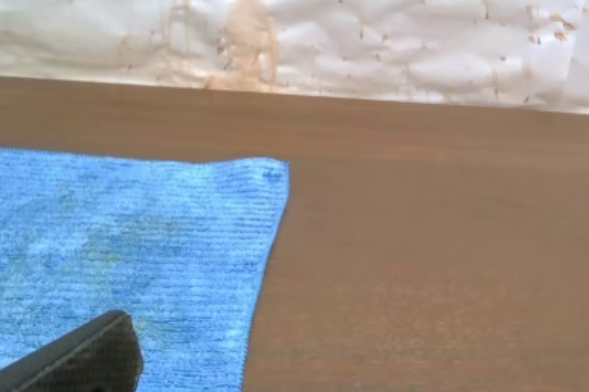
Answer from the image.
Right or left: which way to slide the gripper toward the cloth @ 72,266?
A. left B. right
A
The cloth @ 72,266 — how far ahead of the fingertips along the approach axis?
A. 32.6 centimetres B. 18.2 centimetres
B
